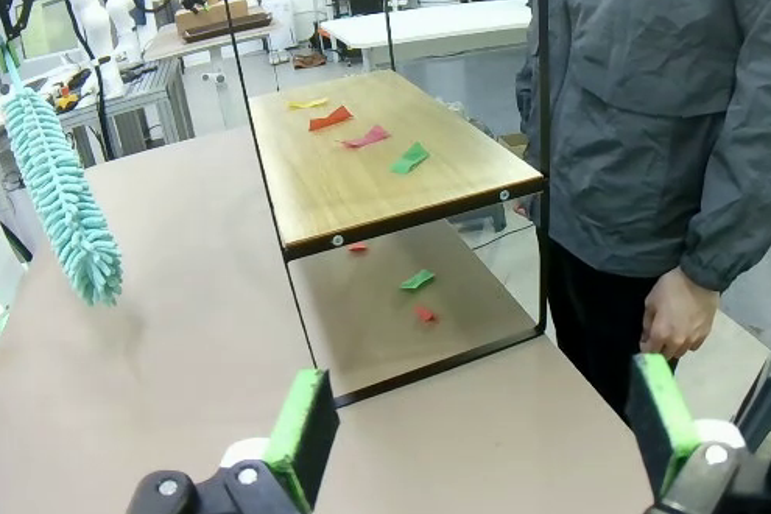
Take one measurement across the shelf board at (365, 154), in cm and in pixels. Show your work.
Real size ≈ 20.2 cm
Edge pixels: (265, 180), (475, 127)
Apparent size = √((475 - 265)² + (180 - 127)²) = 217 px
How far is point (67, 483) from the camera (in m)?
0.357
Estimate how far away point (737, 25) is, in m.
0.444
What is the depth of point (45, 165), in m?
0.486
